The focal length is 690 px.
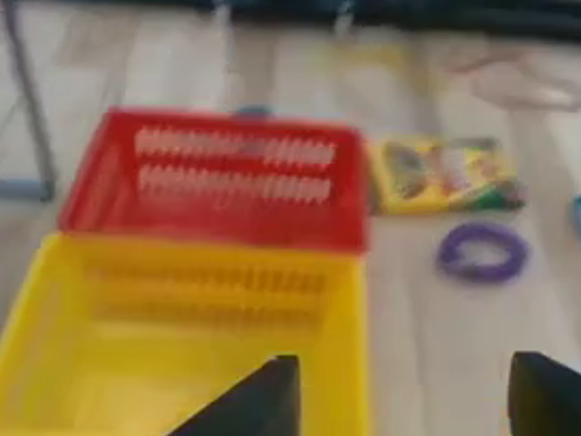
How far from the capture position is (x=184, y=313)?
0.361 meters

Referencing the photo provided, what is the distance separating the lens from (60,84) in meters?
0.545

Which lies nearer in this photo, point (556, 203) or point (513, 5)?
point (556, 203)

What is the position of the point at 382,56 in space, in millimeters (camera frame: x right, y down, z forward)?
(81, -140, 605)

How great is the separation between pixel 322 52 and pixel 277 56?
1.58 inches

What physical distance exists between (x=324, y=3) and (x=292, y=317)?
36.0cm

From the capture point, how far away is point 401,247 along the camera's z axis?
0.428m

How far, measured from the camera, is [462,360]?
1.191 ft

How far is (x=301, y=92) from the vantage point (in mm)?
557

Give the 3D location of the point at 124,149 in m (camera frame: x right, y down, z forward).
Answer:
(-0.098, -0.040, 0.426)

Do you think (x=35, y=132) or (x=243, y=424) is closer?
(x=243, y=424)

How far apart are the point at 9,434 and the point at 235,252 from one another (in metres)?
0.128

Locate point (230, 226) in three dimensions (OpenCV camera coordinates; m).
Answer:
(-0.036, 0.006, 0.432)

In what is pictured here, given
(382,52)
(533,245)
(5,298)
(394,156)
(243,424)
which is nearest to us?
(243,424)

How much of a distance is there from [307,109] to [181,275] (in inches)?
9.15

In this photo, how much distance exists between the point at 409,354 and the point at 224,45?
34.5 centimetres

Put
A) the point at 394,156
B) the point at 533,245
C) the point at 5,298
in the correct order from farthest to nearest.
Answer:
the point at 394,156 > the point at 533,245 > the point at 5,298

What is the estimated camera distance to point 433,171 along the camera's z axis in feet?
1.538

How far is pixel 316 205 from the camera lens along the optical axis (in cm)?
44.2

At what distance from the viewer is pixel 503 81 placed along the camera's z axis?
58.5cm

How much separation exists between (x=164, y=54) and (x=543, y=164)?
0.317 m

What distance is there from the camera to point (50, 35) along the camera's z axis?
599 millimetres

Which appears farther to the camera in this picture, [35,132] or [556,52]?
[556,52]
